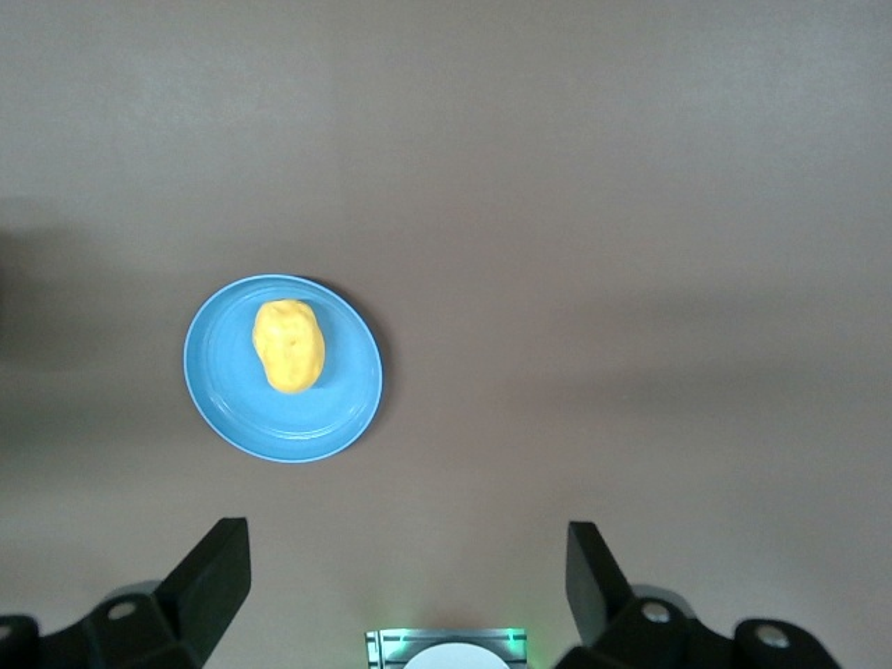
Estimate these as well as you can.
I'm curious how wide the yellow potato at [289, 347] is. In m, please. Around 0.060 meters.
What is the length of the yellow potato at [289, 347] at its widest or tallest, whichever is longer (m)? Around 0.087 meters.
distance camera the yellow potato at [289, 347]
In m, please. Around 0.493 meters.
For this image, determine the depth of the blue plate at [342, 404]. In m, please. Around 0.559 meters.
